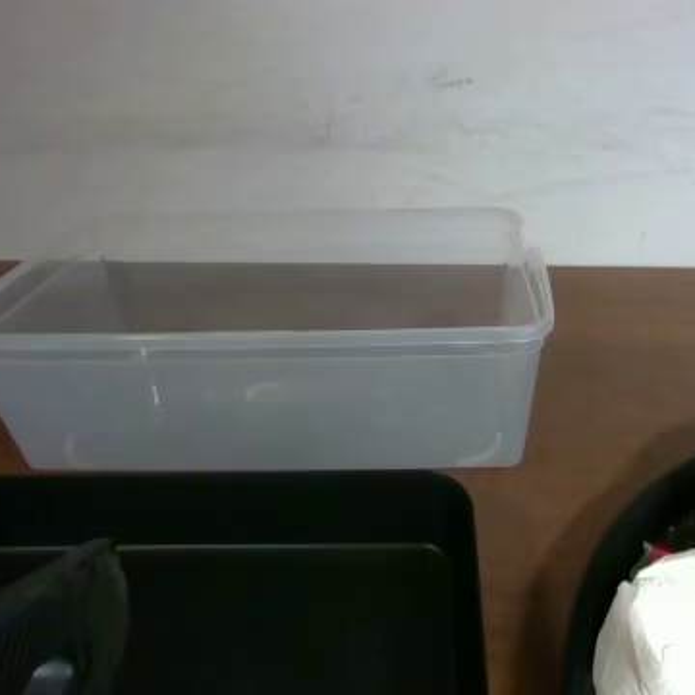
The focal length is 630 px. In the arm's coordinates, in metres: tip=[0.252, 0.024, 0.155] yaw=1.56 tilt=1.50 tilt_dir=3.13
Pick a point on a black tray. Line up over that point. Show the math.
Black tray: pixel (302, 572)
Where the gripper would land: below the picture
Gap right in the picture ≈ -0.064 m
Gap up in the picture ≈ 0.138 m
Picture right, in the arm's axes = (cos(yaw), sin(yaw)) = (cos(1.56), sin(1.56)) = (0.011, 1.000)
Picture up, in the arm's axes = (-sin(yaw), cos(yaw)) = (-1.000, 0.011)
Move = gap right × picture right + gap up × picture up = -0.064 × (0.011, 1.000) + 0.138 × (-1.000, 0.011) = (-0.139, -0.062) m
New position = tip + move = (0.252, 0.024) + (-0.139, -0.062) = (0.113, -0.038) m
Length of the move = √((-0.139)² + (-0.062)²) = 0.152 m
Already lined up (within 0.02 m)? 0.152 ≥ 0.02, so no
